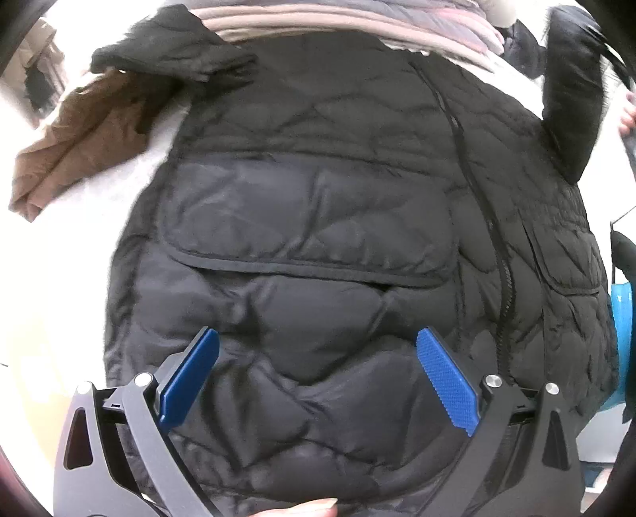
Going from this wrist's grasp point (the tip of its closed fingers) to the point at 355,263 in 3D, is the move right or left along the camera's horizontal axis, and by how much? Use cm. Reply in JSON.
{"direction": "right", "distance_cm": 2.5}

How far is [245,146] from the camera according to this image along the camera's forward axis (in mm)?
206

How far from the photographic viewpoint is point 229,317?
0.137 m

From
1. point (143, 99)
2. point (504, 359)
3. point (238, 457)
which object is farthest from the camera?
point (143, 99)

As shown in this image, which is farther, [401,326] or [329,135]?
[329,135]

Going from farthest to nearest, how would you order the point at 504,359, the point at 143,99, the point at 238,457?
the point at 143,99, the point at 504,359, the point at 238,457

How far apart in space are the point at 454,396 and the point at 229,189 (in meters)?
0.179

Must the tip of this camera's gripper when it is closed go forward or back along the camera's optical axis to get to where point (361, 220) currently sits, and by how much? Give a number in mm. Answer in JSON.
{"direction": "forward", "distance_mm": 28}

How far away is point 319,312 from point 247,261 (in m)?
0.055

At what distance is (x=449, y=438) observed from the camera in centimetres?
11.9

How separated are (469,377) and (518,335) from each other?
0.552ft

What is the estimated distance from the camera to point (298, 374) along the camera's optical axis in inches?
5.24

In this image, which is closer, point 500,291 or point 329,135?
point 500,291

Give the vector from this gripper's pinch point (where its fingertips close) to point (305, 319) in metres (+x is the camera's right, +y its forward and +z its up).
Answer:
(-0.006, 0.008, 0.001)

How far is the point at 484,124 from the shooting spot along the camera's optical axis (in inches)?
10.43

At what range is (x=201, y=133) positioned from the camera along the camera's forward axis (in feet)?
0.697

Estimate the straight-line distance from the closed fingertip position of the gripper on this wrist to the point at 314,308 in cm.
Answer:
1.3

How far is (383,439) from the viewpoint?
117 mm

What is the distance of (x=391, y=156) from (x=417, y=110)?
11.0 centimetres

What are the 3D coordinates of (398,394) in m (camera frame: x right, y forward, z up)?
(0.051, 0.130, -0.082)

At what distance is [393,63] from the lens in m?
0.306

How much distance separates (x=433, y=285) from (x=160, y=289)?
0.188m

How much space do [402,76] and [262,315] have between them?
38.7 centimetres

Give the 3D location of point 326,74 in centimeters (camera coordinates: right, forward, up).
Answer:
(1.4, 26.3, 25.3)

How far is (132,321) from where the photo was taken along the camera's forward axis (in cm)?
14.1

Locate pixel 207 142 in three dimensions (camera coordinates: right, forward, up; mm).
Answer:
(-107, 207, 117)

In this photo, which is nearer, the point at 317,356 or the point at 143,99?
the point at 317,356
